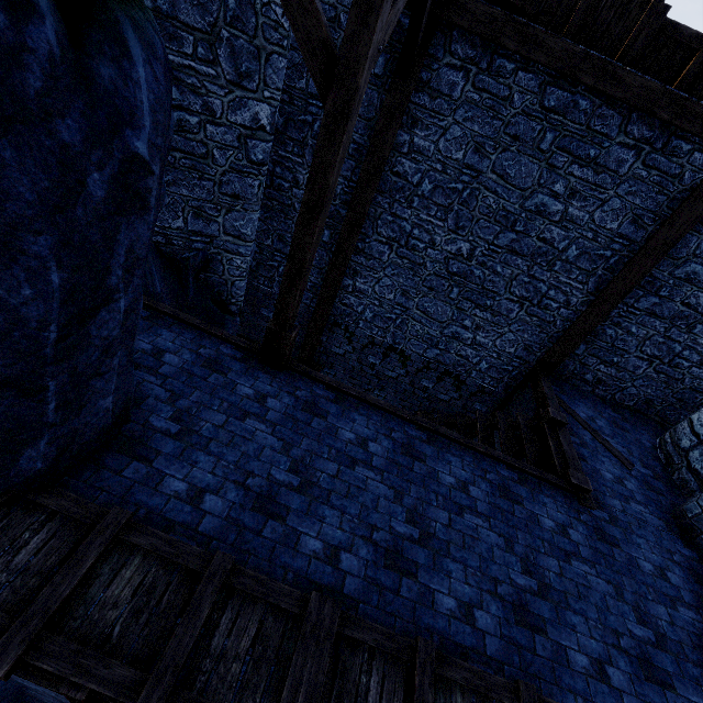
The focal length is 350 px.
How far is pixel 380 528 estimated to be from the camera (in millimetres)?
3939

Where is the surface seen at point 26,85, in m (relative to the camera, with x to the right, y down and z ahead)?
(-2.10, -1.72, 2.27)

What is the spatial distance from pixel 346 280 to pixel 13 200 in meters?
6.04

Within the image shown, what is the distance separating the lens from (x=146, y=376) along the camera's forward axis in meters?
4.39

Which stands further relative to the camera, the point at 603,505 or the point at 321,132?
the point at 603,505

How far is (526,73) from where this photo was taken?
538cm

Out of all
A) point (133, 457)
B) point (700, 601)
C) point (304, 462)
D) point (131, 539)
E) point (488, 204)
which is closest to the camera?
point (131, 539)

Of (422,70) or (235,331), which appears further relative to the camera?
(235,331)

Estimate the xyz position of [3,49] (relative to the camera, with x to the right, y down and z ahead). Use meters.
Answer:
(-2.13, -1.84, 2.15)

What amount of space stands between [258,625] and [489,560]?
2654 mm

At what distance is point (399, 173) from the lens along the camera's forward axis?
6.54m

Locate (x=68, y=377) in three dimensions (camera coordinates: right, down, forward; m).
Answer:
(-2.41, 0.22, 3.00)

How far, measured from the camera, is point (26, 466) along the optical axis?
300 centimetres

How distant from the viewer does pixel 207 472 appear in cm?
375

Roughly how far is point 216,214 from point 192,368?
297 centimetres

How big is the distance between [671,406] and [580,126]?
20.9ft

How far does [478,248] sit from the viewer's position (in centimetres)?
695

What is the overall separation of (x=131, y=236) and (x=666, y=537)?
8105 millimetres

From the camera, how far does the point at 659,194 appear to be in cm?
583

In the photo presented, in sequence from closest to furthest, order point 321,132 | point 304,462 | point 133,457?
point 321,132
point 133,457
point 304,462

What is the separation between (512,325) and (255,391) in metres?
5.72

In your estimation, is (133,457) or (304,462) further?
(304,462)

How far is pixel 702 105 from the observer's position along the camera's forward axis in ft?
16.6
